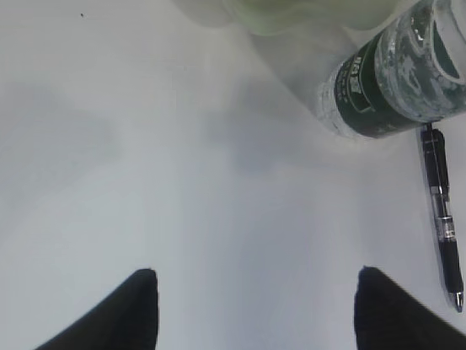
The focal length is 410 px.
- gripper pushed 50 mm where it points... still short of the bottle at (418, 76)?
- Yes
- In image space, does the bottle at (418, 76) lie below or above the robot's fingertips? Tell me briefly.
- In the camera image, the bottle at (418, 76) is above the robot's fingertips.
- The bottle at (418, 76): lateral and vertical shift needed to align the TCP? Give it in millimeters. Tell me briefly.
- Correction is 72 mm to the right and 53 mm up.
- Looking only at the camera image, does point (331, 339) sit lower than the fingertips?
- Yes.
